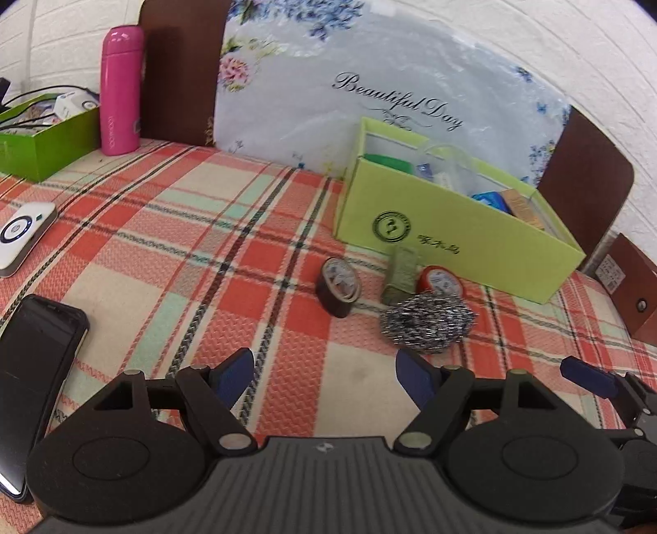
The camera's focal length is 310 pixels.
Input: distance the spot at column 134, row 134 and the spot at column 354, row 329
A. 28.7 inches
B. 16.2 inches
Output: B
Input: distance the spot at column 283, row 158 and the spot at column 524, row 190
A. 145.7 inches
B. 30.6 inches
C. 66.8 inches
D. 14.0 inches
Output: D
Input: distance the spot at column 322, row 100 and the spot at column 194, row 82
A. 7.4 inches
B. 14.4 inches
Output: A
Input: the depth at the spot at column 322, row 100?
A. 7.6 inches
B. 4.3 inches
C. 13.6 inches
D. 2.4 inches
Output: C
